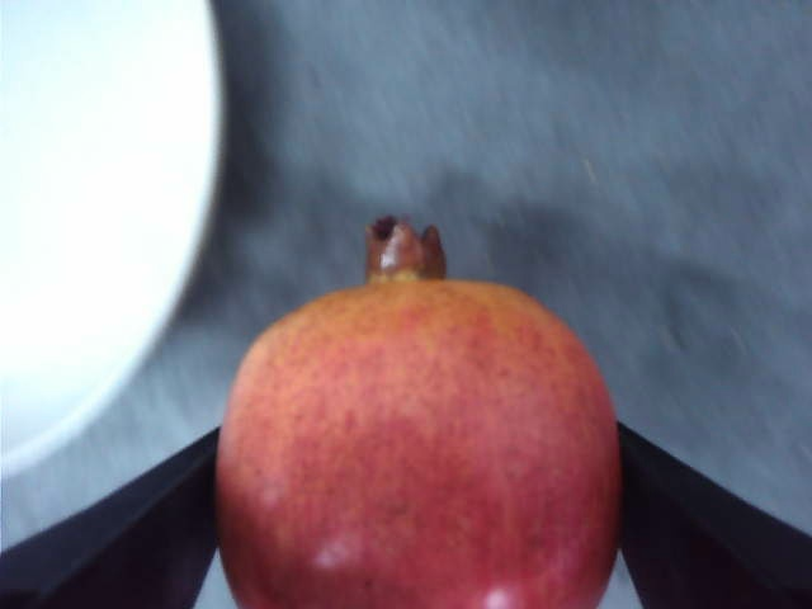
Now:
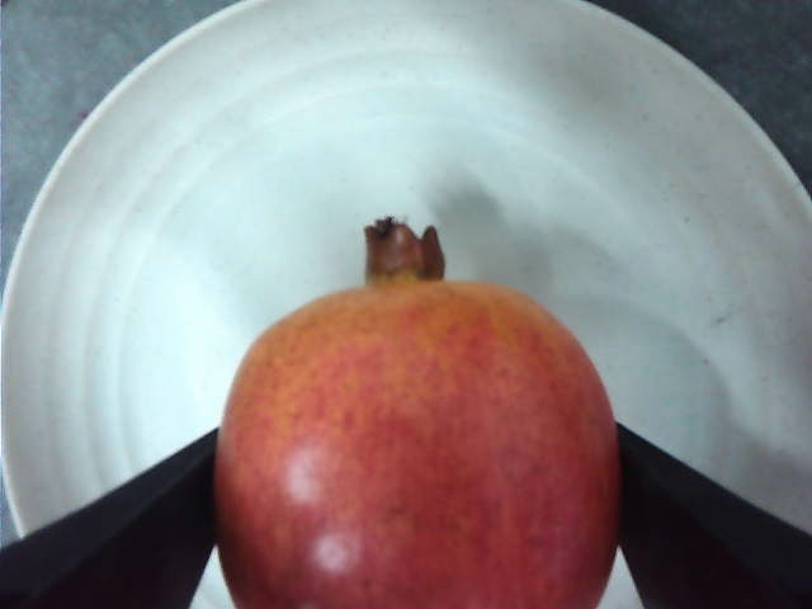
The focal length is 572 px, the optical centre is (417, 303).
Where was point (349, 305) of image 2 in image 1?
moved
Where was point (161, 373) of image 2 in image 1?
out of view
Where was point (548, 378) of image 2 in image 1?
moved
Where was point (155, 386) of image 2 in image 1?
out of view
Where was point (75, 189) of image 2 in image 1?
out of view
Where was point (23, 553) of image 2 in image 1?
on the gripper
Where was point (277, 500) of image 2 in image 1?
moved
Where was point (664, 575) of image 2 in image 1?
on the gripper
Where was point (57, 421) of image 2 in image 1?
out of view
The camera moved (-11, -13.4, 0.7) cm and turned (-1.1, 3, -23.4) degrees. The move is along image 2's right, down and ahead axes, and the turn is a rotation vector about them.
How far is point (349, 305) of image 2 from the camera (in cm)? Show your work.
Match in image 1: it moved, so can't triangulate
Depth ≈ 9.6 cm
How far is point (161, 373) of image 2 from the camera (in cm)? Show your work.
Match in image 1: out of view, so can't triangulate
Depth ≈ 15.6 cm
